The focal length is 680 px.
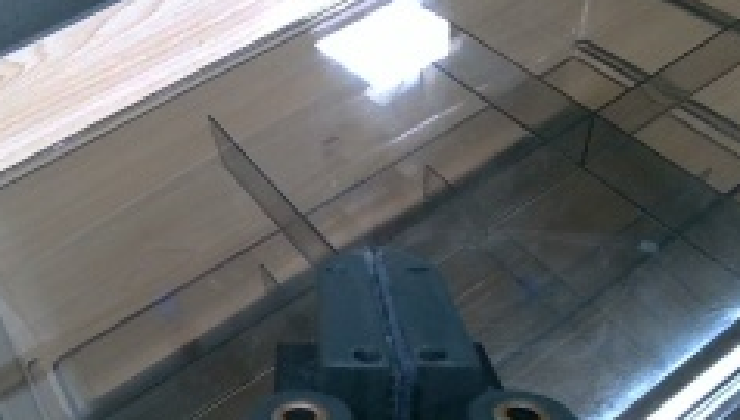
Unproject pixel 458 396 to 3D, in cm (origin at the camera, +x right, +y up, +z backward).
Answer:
(1.0, -2.2, -7.9)

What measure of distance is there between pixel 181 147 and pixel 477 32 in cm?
10.7

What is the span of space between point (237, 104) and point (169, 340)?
0.087 metres

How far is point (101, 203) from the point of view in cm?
16.9

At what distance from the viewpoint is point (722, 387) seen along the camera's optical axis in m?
0.108

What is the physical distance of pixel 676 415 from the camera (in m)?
0.094

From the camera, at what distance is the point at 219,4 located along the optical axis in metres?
0.370

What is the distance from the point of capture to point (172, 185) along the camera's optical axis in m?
0.180

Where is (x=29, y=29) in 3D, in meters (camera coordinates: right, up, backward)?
(-0.707, 0.375, -1.369)

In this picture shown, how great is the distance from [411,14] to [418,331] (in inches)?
5.44

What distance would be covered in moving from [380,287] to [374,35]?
0.118 metres

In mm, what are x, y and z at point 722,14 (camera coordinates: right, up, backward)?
(101, 56, -211)

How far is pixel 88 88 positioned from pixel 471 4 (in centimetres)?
20.6

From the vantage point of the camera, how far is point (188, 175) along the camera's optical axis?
0.182 meters

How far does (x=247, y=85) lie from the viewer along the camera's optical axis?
0.585 ft

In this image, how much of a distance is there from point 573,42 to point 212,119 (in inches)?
5.83

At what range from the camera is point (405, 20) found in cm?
20.3

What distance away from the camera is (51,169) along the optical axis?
0.154 metres
